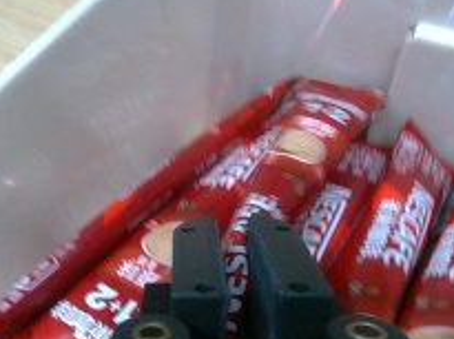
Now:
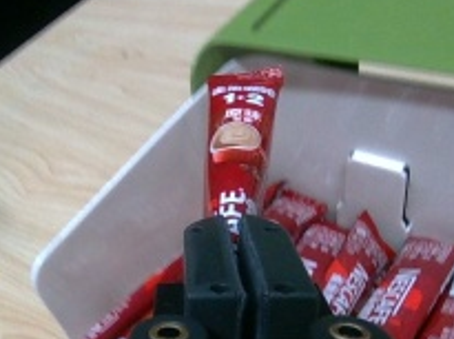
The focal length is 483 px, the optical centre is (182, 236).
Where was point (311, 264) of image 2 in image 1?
[342, 194]
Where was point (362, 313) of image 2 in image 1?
[435, 260]
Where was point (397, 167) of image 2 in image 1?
out of view
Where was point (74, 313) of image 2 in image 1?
out of view
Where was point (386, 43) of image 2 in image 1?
out of view
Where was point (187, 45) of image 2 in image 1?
out of view
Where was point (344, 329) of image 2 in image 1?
on the gripper
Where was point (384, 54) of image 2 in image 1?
out of view
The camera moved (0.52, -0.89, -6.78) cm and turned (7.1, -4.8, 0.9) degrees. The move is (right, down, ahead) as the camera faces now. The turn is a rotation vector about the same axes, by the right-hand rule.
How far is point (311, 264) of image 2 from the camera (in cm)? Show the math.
Same point in image 1: (342, 194)
Lens distortion: small
With the camera's turn undone = (342, 194) rotated by (-7.1, 4.8, -0.9) degrees = (387, 251)
Shift in x = 387 - 311 = 76 px
Pixels from centre = 387 - 182 = 205 px
Depth = (focal length * move right - pixels from centre * move ahead) / shift = (483 * 0.52 - 205 * (-6.78)) / 76 = (251.16 - (-1389.9)) / 76 = 1641.06 / 76 = 21.6 cm
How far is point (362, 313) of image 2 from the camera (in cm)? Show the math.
Same point in image 1: (435, 260)
Lens distortion: small
With the camera's turn undone = (435, 260) rotated by (-7.1, 4.8, -0.9) degrees = (494, 319)
Shift in x = 494 - 362 = 132 px
Pixels from centre = 494 - 182 = 312 px
Depth = (focal length * move right - pixels from centre * move ahead) / shift = (483 * 0.52 - 312 * (-6.78)) / 132 = (251.16 - (-2115.36)) / 132 = 2366.52 / 132 = 17.9 cm
